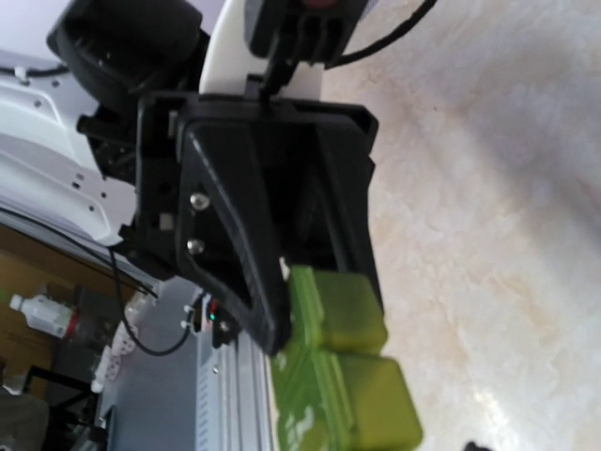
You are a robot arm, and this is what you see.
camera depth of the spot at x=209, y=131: 16 cm
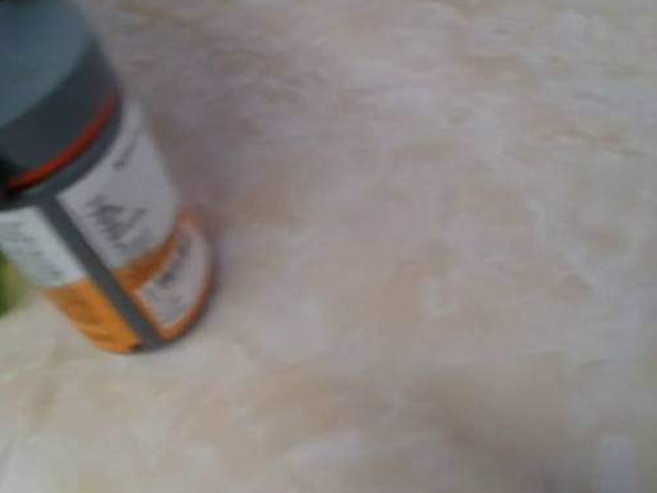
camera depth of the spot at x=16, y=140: 14 cm
